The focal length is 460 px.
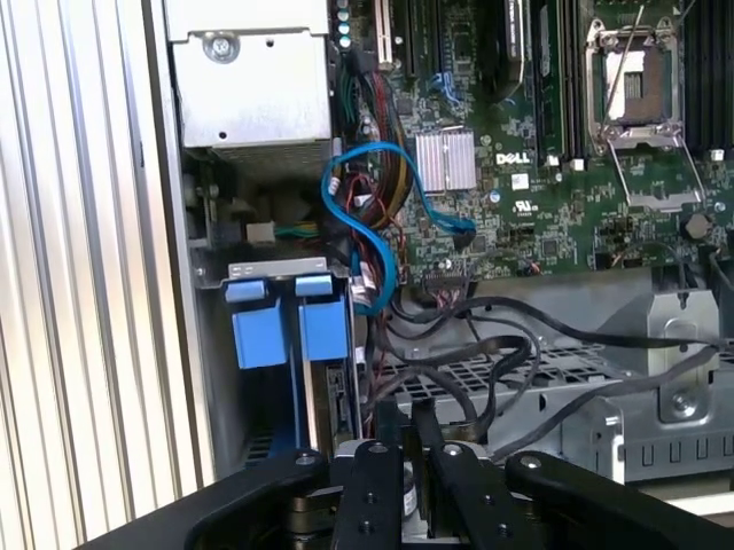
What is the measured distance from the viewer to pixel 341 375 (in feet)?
0.713

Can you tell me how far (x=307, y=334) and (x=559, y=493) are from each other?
0.133m

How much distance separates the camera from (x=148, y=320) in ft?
1.144

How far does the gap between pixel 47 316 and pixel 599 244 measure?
434mm

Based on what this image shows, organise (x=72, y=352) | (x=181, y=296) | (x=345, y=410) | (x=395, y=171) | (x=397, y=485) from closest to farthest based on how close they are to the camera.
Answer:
(x=397, y=485) < (x=181, y=296) < (x=345, y=410) < (x=395, y=171) < (x=72, y=352)

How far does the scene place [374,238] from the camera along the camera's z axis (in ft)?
0.793

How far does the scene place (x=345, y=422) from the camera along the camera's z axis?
0.219m

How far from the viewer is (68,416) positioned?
1.134 feet

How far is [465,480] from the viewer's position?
97 millimetres

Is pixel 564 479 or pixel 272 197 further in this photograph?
pixel 272 197

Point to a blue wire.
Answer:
(377, 246)

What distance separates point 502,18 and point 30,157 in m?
0.342

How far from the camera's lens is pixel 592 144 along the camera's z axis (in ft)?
1.162

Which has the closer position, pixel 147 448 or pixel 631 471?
pixel 631 471

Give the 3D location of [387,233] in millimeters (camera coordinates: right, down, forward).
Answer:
(16, -36, 343)

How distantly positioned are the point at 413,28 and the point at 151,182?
0.745 ft

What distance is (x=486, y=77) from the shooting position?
310mm

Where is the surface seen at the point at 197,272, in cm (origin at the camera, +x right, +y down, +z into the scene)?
(-7.6, -0.4, 20.4)
